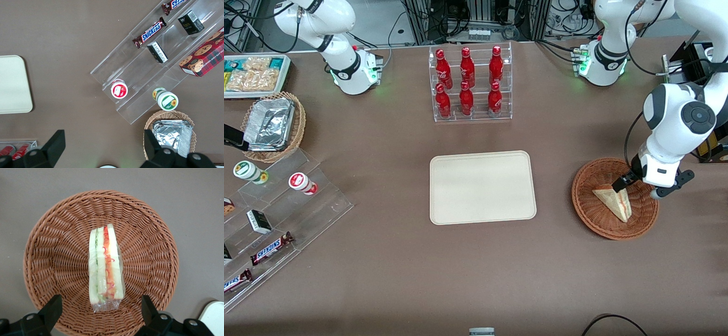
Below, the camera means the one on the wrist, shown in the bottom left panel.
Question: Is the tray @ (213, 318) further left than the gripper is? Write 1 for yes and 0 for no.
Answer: 0

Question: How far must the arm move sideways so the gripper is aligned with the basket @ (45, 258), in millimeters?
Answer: 126mm to the left

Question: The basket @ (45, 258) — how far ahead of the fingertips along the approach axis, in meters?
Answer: 0.120m

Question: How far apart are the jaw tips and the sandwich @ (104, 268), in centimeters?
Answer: 4.6cm

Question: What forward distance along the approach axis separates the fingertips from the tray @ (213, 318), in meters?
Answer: 0.148m

